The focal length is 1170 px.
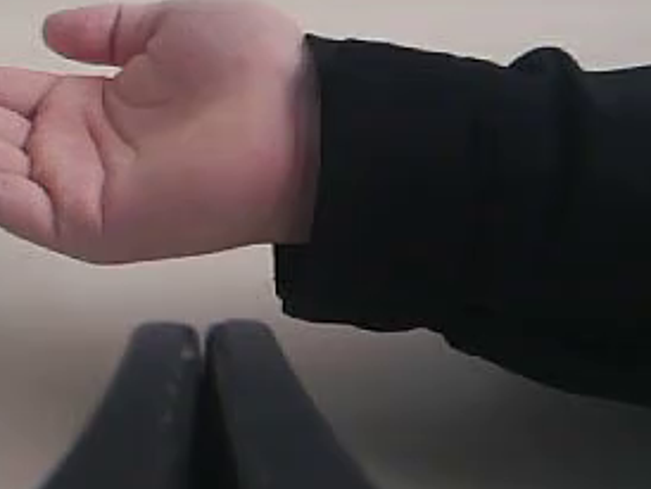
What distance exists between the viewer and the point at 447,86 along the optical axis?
0.294 meters

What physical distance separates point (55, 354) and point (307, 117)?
0.168 meters

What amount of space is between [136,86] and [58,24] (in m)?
0.043

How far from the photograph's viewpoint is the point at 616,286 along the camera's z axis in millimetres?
290

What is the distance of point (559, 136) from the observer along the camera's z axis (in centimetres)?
29.0

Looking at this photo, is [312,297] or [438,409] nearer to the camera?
[312,297]

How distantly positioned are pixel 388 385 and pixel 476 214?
0.136m

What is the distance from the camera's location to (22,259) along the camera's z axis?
450 mm

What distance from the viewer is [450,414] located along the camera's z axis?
15.93 inches

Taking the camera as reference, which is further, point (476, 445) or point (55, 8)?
point (55, 8)

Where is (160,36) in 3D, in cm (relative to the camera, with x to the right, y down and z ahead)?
(-4.3, -5.4, 30.2)

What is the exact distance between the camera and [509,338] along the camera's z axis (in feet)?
1.000

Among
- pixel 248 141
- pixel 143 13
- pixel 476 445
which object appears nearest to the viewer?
pixel 248 141

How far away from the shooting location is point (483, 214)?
28.9 cm

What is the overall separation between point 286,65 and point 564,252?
0.263 feet

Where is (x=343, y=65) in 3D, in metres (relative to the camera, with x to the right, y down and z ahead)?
(0.005, -0.045, 0.294)

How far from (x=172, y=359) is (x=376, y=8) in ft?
1.812

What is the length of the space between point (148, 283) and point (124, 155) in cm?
15.7

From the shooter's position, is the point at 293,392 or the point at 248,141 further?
the point at 248,141

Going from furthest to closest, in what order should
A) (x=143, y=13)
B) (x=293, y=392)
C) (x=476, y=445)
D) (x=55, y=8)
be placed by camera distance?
(x=55, y=8) → (x=476, y=445) → (x=143, y=13) → (x=293, y=392)

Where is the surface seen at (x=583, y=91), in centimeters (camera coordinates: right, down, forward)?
(6.3, -3.8, 29.7)

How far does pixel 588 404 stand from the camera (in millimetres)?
414

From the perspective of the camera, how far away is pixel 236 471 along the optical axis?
0.091m
